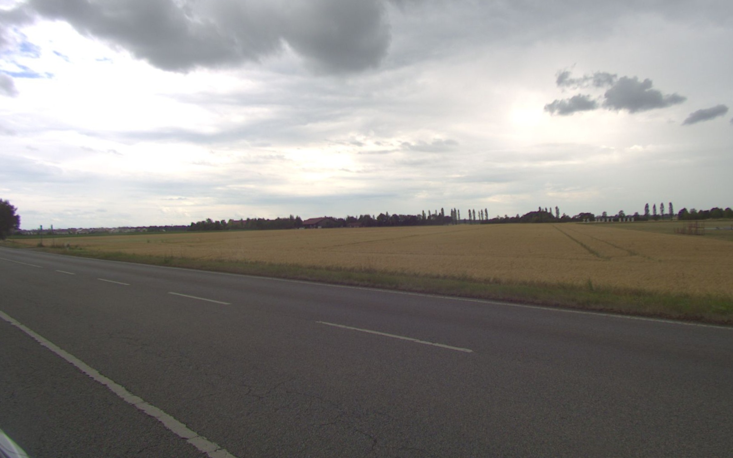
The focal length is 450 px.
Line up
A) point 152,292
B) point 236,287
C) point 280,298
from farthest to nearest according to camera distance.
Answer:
1. point 236,287
2. point 152,292
3. point 280,298

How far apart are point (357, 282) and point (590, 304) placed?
6488mm

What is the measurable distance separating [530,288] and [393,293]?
10.9 ft

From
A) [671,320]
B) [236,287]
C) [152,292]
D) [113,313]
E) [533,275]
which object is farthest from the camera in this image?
[533,275]

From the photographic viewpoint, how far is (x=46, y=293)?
40.3 ft

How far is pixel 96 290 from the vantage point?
12.8 meters

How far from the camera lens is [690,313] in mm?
7613

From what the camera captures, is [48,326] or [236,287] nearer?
[48,326]

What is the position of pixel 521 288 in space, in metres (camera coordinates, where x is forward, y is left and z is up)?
(11.05, -3.83, -1.41)

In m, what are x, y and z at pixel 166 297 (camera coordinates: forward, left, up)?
(11.12, 4.85, -1.61)

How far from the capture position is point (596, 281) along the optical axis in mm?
12448

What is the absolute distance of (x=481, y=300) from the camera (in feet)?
32.9

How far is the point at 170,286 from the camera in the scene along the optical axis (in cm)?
1354

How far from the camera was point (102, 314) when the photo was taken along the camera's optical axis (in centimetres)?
877

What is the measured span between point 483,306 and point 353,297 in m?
3.10

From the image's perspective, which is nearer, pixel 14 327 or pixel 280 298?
pixel 14 327

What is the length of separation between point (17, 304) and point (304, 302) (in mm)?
6481

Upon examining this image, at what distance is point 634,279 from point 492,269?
5.06m

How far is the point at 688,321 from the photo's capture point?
7.35 metres

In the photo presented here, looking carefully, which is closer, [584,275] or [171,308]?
[171,308]

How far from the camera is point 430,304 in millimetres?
9607

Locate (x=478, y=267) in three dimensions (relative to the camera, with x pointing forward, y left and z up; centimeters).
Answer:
(1752, -437, -146)

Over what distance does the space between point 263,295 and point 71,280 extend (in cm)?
909
